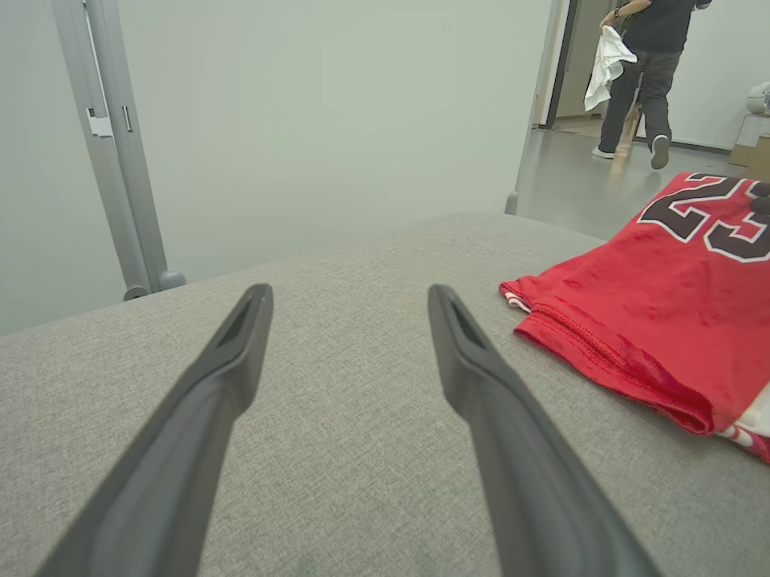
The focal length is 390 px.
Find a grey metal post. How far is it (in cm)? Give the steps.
Location: (108, 151)
Edges: (87, 150), (141, 137)
Size in pixels = sqrt((141 - 87)^2 + (150 - 137)^2) = 56 px
Actual size: about 7.3 cm
Depth = focal length * actual size / size in pixels = 390 * 7.3 / 56 = 50.8 cm
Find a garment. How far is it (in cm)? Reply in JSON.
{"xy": [693, 312], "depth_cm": 25.9}
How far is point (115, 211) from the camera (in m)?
0.577
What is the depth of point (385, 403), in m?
0.224
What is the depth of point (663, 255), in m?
0.287
